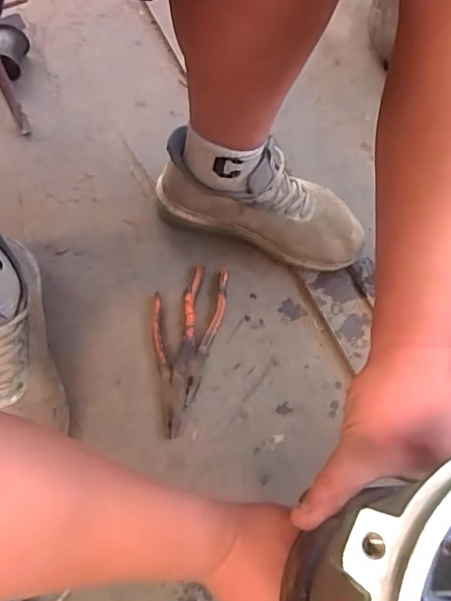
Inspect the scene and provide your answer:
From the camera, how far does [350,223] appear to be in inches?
25.70

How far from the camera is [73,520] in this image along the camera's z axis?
24.5cm

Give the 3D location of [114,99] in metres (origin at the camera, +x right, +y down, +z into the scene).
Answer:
(-0.194, -0.350, 0.814)

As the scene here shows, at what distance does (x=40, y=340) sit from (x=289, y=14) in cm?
41.4

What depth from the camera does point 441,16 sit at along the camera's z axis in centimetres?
28.4

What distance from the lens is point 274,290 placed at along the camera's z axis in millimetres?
669

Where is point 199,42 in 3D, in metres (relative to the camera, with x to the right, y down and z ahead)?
(-0.022, -0.219, 0.397)

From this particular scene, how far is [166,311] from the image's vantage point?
63.6 centimetres

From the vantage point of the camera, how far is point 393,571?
0.153m

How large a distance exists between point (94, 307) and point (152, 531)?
1.308 ft

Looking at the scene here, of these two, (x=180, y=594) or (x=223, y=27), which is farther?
(x=180, y=594)

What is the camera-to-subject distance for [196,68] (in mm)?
438

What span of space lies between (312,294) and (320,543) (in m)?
0.432

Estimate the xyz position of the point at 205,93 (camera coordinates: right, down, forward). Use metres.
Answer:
(-0.019, -0.200, 0.453)

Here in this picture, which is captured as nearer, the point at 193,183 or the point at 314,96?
the point at 193,183

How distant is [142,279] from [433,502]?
0.542 meters

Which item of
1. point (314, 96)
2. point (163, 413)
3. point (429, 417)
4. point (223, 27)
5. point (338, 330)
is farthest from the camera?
point (314, 96)

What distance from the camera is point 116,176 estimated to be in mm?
741

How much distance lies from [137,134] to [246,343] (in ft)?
1.314

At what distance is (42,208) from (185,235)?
21.8cm

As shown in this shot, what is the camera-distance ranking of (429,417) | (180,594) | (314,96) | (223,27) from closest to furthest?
(429,417) < (223,27) < (180,594) < (314,96)

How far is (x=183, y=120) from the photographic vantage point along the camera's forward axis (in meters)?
0.818

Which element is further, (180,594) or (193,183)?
(193,183)
